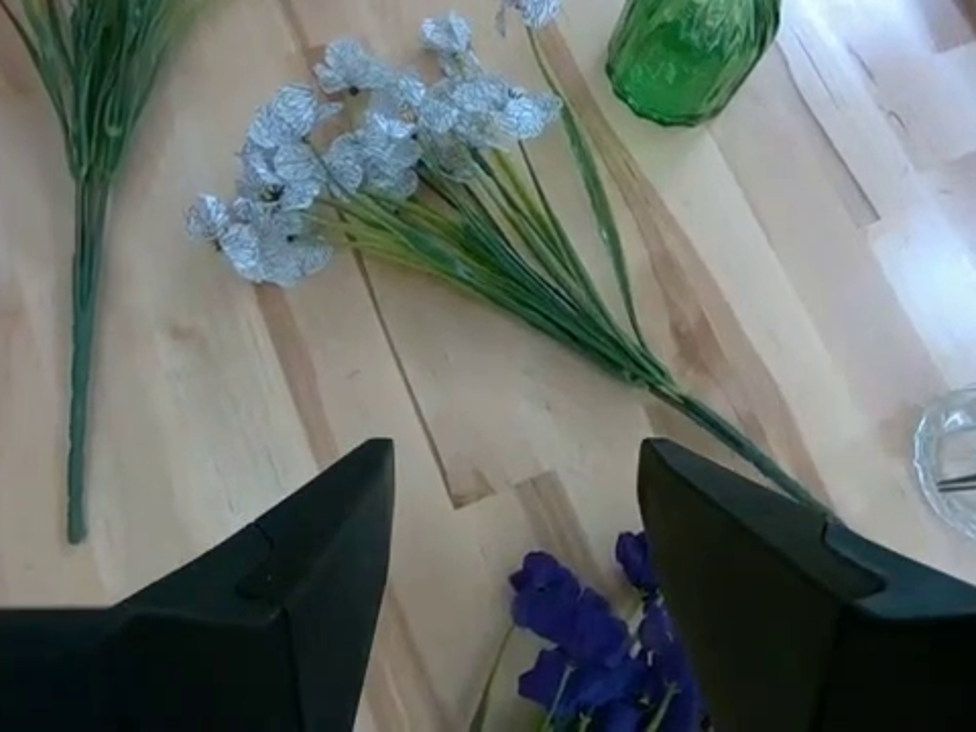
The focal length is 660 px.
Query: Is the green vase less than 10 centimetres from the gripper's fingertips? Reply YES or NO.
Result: NO
